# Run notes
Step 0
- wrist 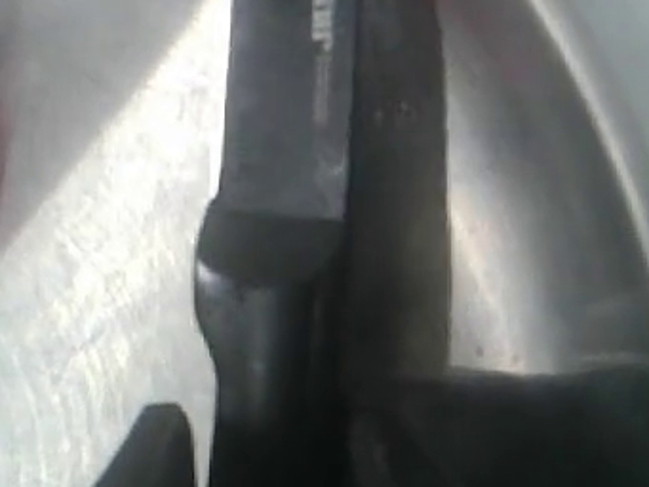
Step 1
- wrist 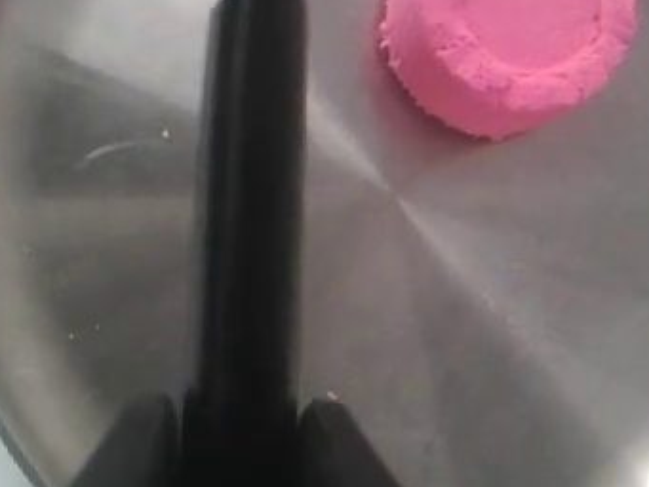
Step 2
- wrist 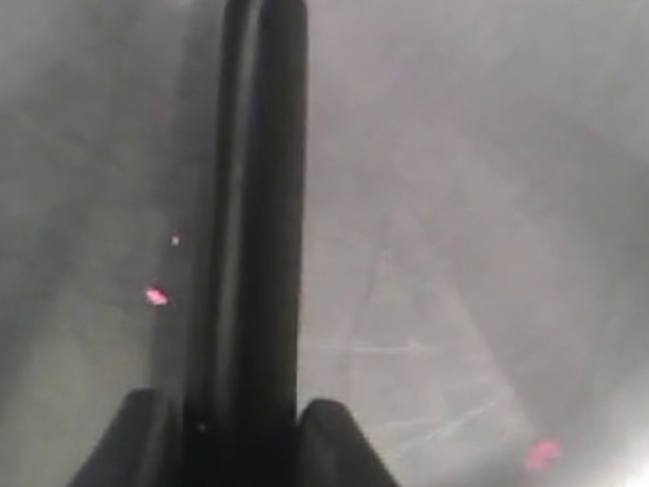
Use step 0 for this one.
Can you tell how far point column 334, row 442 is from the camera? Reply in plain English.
Point column 334, row 442 sits 10.6 cm from the camera.

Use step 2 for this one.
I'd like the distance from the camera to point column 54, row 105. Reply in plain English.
Point column 54, row 105 appears at a camera distance of 12.9 cm.

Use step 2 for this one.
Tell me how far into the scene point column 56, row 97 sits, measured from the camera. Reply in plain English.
The depth at point column 56, row 97 is 12.9 cm.

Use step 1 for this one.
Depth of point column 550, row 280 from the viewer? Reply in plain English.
From the lens, point column 550, row 280 is about 26.8 cm away.

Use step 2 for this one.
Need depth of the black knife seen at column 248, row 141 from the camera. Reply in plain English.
The depth of the black knife seen at column 248, row 141 is 12.1 cm.

